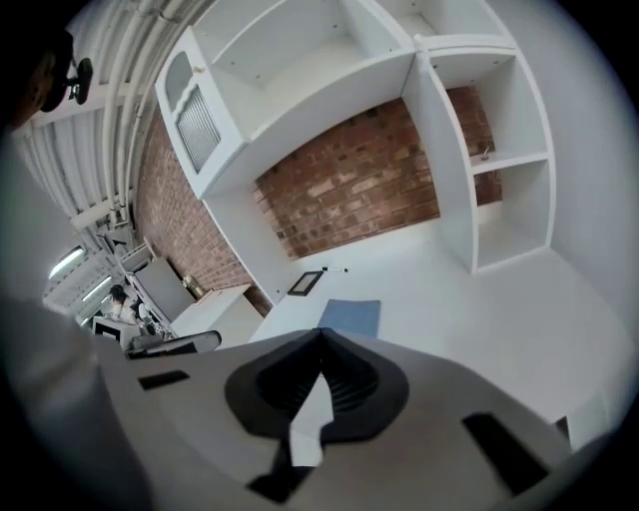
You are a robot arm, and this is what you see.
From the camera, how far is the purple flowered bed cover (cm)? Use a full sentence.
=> I can't tell, because I don't see any purple flowered bed cover.
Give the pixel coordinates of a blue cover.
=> column 349, row 315
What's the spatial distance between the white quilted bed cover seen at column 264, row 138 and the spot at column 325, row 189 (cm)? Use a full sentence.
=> I'd need a view that shows the white quilted bed cover, and this one doesn't.
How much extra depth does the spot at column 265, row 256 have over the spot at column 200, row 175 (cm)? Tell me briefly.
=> 27.1 cm farther.
